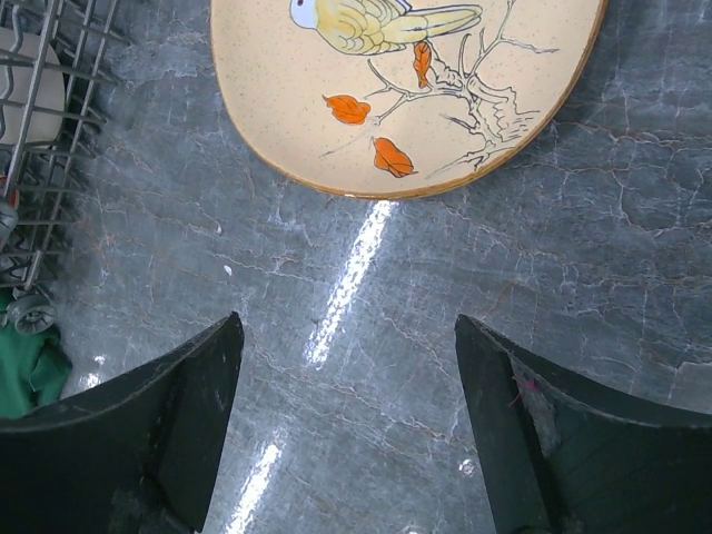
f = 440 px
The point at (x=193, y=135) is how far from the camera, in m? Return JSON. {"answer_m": 0.290}
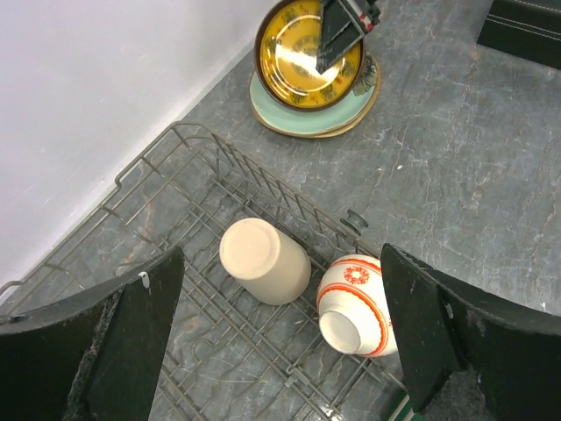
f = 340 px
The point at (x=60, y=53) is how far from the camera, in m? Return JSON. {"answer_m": 0.424}
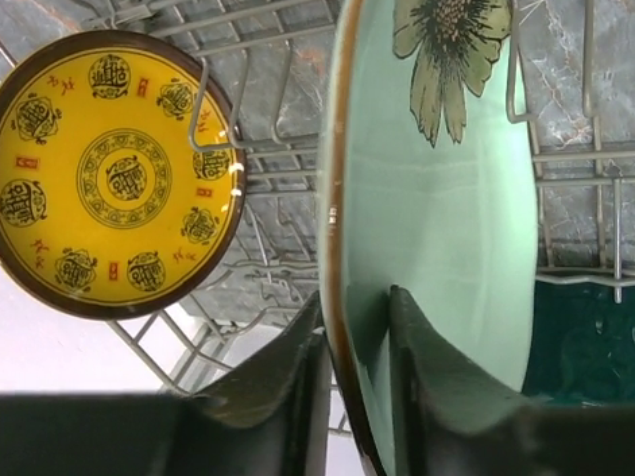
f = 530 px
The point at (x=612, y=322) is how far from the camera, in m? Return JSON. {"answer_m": 0.271}
